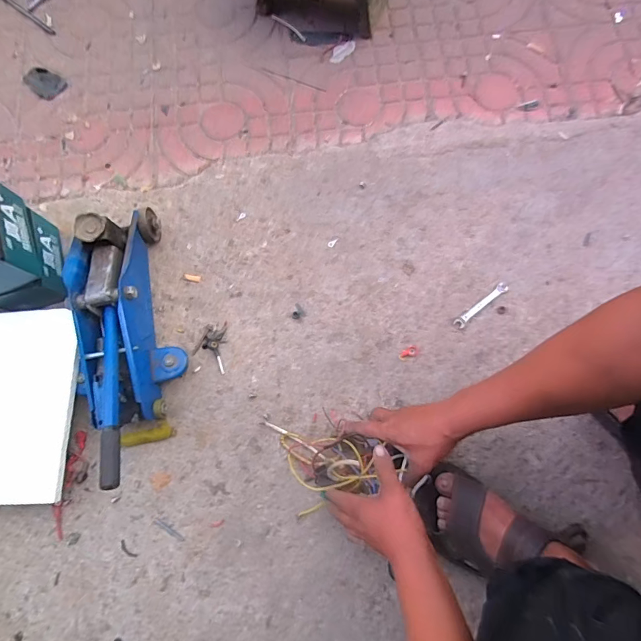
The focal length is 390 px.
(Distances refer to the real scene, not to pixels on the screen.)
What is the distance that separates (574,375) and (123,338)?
0.575m

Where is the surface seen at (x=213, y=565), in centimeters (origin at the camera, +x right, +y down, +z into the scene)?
(-16.1, 37.0, 59.0)

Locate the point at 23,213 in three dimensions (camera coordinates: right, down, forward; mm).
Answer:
(-481, -173, 632)

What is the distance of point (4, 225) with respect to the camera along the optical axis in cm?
58.0

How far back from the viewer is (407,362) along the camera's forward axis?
0.672 m

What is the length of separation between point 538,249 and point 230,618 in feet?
2.596

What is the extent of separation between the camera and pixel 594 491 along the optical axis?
606 millimetres

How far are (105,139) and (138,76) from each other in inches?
6.70

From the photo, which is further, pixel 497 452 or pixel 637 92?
pixel 637 92

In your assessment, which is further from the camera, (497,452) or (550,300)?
(550,300)

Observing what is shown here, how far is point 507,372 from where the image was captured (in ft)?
1.401

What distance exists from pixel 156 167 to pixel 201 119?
0.149 metres

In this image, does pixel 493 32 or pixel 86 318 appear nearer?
pixel 86 318

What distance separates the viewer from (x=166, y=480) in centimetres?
63.5

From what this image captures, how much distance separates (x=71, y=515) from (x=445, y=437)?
596 mm

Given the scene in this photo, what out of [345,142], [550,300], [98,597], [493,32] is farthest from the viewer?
[493,32]

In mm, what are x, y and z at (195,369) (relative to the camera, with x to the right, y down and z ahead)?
(-219, 86, 682)

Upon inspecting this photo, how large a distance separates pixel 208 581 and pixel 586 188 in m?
0.959

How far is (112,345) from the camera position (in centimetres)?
57.9

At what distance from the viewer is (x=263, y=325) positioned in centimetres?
69.6

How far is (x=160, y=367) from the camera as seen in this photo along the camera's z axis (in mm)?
630

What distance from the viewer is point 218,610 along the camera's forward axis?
570mm

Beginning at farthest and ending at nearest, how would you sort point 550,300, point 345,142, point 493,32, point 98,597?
point 493,32 → point 345,142 → point 550,300 → point 98,597
